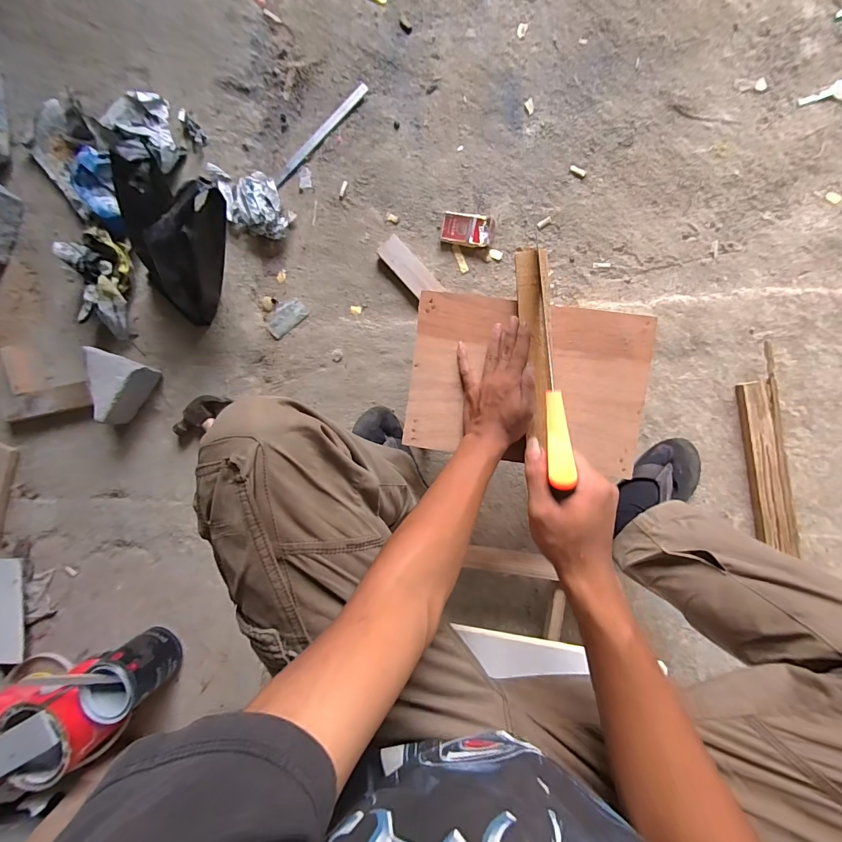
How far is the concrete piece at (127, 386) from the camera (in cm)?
75.5
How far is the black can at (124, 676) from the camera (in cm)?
75.3
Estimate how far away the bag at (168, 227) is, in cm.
68.3
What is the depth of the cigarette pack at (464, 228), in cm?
75.0
